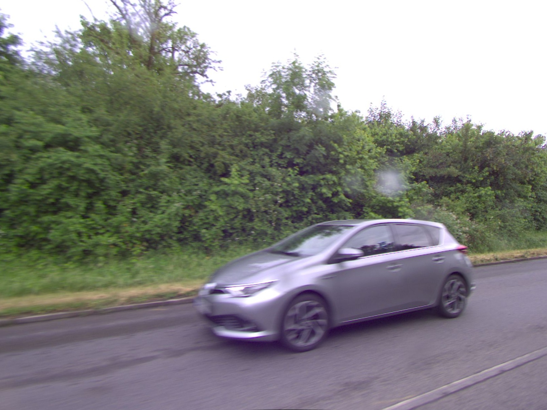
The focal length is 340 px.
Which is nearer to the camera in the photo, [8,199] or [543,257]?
[8,199]

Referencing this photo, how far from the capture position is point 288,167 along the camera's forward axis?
11660 mm

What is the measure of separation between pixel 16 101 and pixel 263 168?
7.32 metres

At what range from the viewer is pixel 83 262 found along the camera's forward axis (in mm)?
8629

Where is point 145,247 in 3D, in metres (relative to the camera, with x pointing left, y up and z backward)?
(3.59, -1.16, -9.71)

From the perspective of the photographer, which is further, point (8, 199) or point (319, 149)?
point (319, 149)

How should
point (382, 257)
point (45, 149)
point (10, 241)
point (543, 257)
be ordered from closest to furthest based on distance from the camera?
point (382, 257)
point (10, 241)
point (45, 149)
point (543, 257)

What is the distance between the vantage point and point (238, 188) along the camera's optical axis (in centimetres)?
1059

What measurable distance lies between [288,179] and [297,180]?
76 cm

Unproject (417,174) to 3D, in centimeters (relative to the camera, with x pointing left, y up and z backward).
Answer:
(-859, 175, -1962)

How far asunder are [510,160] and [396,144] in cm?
600

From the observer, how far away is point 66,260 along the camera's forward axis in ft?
28.0

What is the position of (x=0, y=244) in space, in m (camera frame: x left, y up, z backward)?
(6.41, -0.89, -8.27)

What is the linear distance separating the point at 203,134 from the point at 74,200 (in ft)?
17.3

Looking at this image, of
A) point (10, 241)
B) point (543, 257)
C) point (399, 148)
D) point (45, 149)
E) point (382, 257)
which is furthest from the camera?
point (399, 148)

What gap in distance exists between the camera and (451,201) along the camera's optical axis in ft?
46.7

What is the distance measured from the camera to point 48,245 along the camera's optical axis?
8566 millimetres

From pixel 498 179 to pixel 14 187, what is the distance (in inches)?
774

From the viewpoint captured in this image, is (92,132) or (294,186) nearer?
(92,132)

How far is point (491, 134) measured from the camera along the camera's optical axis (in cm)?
1755

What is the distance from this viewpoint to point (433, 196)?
18.1 m

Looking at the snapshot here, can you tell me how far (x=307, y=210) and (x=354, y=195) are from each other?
2.21 m

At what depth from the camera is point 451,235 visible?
516cm
